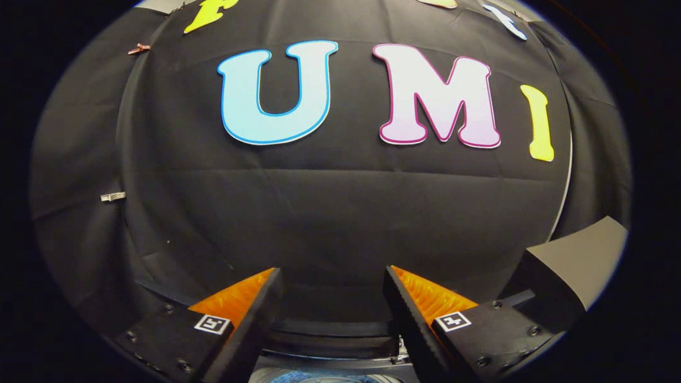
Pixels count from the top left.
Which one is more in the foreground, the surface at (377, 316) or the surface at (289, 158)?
surface at (289, 158)
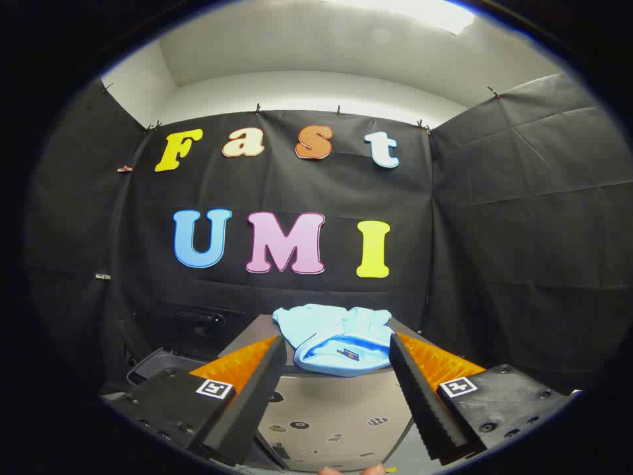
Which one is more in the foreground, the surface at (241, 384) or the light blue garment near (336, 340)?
surface at (241, 384)
